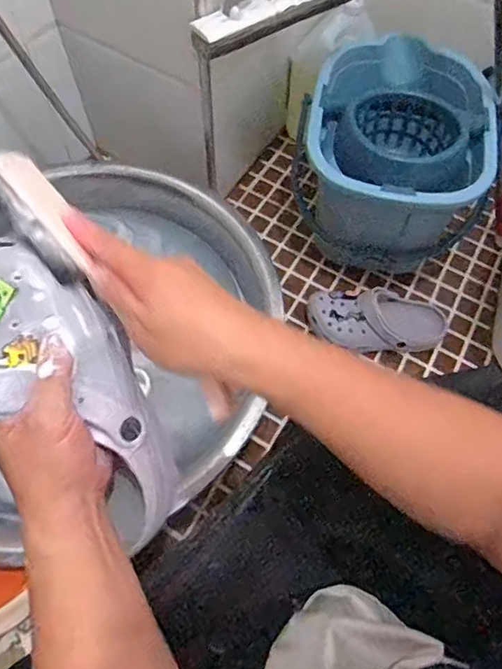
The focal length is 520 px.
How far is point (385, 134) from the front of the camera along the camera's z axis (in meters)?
0.830

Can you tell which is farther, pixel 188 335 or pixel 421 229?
pixel 421 229

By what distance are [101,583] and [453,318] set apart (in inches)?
31.61

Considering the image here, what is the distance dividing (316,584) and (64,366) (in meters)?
0.268

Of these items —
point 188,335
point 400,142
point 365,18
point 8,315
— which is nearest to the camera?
point 188,335

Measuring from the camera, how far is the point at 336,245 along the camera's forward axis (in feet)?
3.272

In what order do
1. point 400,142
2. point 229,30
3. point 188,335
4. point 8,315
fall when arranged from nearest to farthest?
point 188,335
point 8,315
point 229,30
point 400,142

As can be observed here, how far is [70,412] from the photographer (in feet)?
1.114

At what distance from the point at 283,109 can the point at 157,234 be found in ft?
1.301

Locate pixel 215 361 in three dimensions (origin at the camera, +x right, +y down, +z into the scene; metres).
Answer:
(-0.021, 0.014, 0.319)

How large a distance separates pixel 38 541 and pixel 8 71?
76.1cm

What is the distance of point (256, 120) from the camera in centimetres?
102.2

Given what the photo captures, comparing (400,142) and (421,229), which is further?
(421,229)

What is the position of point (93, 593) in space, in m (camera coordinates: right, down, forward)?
(-0.091, 0.148, 0.334)

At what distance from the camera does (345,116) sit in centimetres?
83.8

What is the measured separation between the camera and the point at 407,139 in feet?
2.677

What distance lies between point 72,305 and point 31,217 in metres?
0.063

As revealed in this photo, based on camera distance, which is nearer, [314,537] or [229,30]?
[314,537]

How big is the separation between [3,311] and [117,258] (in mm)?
85

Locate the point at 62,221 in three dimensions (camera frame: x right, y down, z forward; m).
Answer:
(-0.127, -0.078, 0.348)

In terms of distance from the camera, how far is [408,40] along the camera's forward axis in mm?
891

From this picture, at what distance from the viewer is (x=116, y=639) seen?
0.330 metres

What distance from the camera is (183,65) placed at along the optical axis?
35.62 inches
